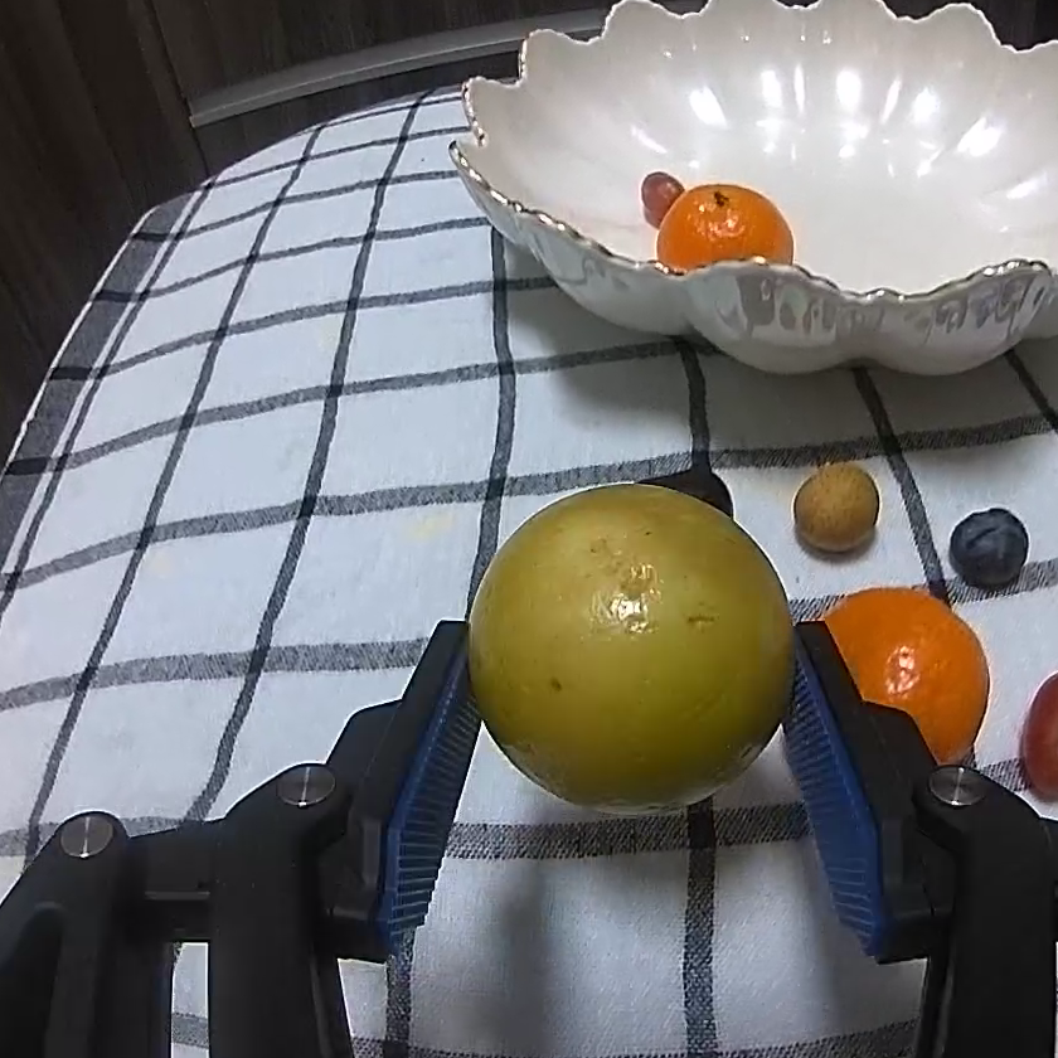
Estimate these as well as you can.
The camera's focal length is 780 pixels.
Operator: Turn the picture a full 360 degrees. Is the yellow-green round fruit @ [627, 622] now to the left or right of the blueberry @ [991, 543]?
Options: right | left
Robot: left
Operator: Would the blueberry mostly fit inside a crop of the image's left half?
Options: no | yes
Robot: no
Operator: If both sat the same distance from one lamp, which of the blueberry or the yellow-green round fruit @ [627, 622] would cast the larger shadow?
Options: the yellow-green round fruit | the blueberry
Robot: the yellow-green round fruit
Operator: Is it a mistake to try to cover the yellow-green round fruit @ [627, 622] with a cloth cut exactly to the outline of the blueberry?
Options: yes | no
Robot: yes
Operator: Assuming the yellow-green round fruit @ [627, 622] and the blueberry were identical in real size, which would cover fewer pixels, the blueberry or the yellow-green round fruit @ [627, 622]?
Options: the blueberry | the yellow-green round fruit
Robot: the blueberry
